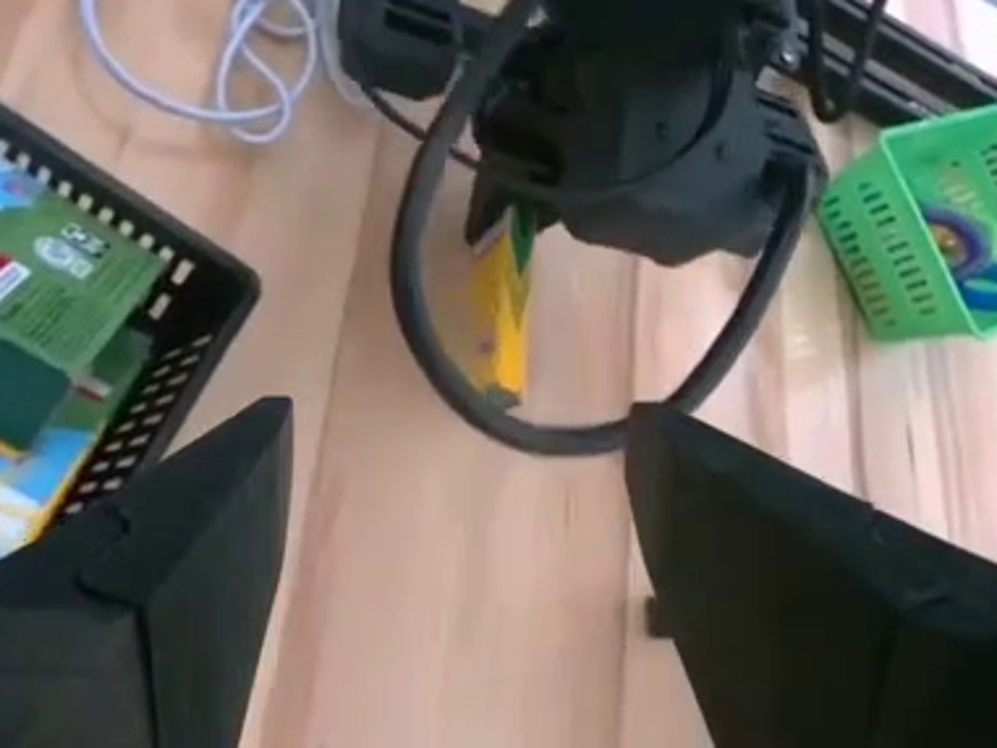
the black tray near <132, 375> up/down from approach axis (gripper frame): 5.7 centimetres down.
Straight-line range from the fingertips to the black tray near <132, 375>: 16.5 centimetres.
